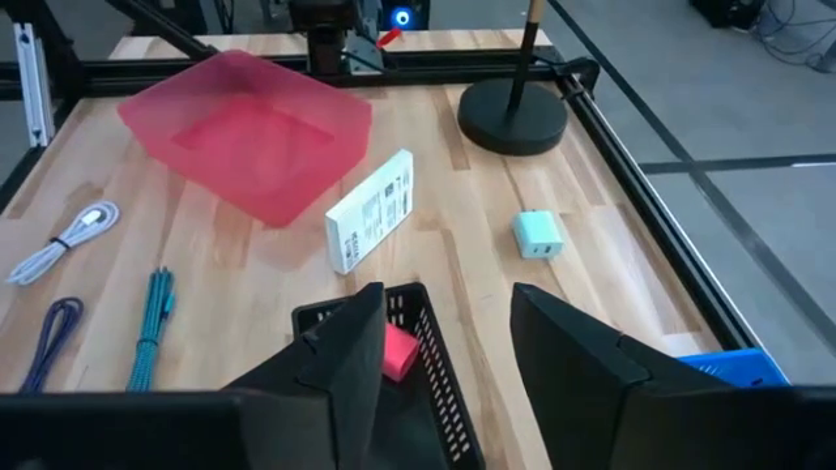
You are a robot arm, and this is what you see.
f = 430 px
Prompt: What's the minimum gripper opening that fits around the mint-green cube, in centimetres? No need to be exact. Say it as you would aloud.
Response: five centimetres

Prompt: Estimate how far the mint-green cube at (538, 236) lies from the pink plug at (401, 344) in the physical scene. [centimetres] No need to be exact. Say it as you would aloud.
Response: nineteen centimetres

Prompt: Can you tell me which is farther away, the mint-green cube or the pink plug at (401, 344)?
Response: the mint-green cube

